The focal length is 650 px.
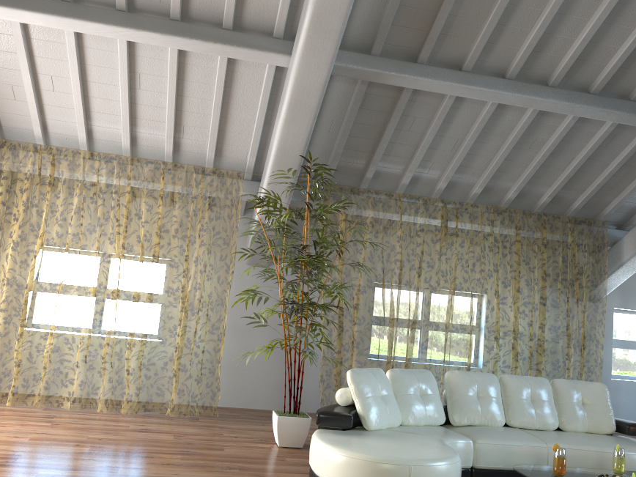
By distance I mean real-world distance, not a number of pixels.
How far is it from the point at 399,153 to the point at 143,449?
3.82m

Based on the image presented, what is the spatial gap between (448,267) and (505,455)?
8184 millimetres

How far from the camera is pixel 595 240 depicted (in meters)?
12.7

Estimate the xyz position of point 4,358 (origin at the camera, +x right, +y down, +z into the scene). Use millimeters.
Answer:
(-6652, 2544, 13855)

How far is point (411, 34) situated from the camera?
5534 millimetres

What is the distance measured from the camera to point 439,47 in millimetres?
5654

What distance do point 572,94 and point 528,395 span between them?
2768 millimetres

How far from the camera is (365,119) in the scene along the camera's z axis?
643 centimetres

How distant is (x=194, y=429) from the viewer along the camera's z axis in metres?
5.98

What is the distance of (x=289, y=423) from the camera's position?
550 cm

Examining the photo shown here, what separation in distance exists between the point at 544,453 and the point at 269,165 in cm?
340

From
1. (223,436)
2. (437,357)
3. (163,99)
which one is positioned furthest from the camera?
(437,357)

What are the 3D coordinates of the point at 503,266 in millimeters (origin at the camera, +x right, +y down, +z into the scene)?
(3579, 537, 12543)

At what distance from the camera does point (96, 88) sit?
6.07m

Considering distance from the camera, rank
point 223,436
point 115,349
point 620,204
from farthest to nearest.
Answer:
point 115,349 > point 620,204 > point 223,436

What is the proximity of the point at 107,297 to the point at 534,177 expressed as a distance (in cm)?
951

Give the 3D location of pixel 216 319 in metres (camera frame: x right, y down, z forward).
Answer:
(-2.07, 1.66, 13.28)

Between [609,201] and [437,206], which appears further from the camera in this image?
[437,206]

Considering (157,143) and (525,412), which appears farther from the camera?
(157,143)

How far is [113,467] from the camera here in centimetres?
438

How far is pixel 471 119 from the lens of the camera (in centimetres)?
642

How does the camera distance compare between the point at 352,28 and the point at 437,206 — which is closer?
the point at 352,28

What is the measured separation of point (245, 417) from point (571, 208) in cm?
445
